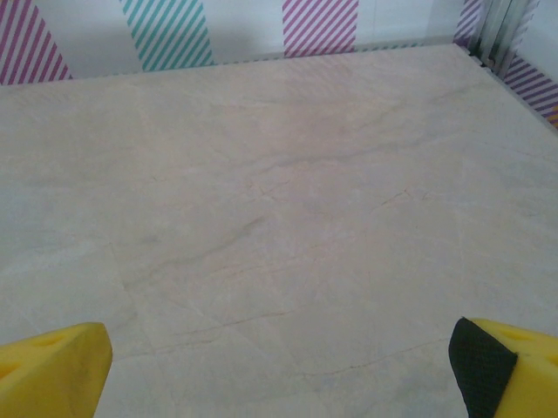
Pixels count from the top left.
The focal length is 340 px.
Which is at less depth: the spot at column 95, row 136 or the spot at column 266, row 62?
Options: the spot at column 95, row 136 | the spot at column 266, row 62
the spot at column 95, row 136
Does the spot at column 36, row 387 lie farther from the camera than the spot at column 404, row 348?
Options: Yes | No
No
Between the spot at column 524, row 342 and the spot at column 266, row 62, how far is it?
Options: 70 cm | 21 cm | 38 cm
38 cm
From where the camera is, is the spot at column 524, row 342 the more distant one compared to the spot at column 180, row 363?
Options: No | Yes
No
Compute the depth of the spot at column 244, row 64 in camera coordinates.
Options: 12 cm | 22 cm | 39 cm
39 cm
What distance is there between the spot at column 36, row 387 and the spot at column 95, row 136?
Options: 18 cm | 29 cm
29 cm
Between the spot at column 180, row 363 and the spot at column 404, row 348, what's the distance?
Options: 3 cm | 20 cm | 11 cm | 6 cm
11 cm
